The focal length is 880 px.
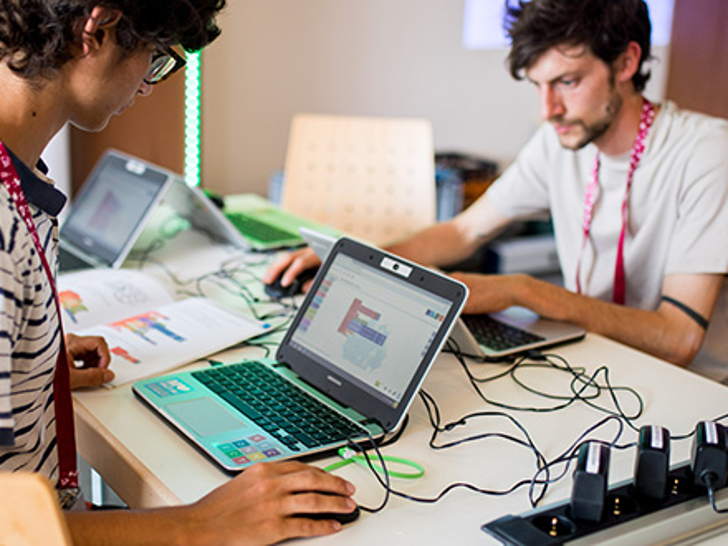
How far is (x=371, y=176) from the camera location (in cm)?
287

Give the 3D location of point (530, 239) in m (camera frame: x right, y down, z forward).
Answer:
(0.72, -0.15, 3.80)

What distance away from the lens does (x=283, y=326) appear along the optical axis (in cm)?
156

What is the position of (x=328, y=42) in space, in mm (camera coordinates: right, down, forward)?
(-142, -918, 3480)

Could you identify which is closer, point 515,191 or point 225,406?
point 225,406

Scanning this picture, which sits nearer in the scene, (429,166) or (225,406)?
(225,406)

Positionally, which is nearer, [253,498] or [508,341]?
[253,498]

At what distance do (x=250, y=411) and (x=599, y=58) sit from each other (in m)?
1.10

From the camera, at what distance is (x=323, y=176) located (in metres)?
2.90

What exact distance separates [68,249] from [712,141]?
141 centimetres

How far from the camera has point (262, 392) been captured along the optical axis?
123cm

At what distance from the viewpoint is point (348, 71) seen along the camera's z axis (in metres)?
3.57

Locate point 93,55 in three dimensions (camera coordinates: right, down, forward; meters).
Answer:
(-0.29, -0.24, 0.94)

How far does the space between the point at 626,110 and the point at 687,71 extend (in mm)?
2047

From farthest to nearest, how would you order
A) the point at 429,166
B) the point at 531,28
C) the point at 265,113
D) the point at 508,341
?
the point at 265,113
the point at 429,166
the point at 531,28
the point at 508,341

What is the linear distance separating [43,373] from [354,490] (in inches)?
14.5

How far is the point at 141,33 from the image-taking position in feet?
3.07

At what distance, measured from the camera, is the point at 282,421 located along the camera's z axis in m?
1.15

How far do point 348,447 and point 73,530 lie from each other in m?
0.36

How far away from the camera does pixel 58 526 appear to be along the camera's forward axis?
0.70 meters

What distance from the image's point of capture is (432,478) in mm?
1050

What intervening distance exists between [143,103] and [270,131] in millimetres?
688

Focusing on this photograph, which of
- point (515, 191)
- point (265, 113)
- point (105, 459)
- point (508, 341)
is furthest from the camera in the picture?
point (265, 113)
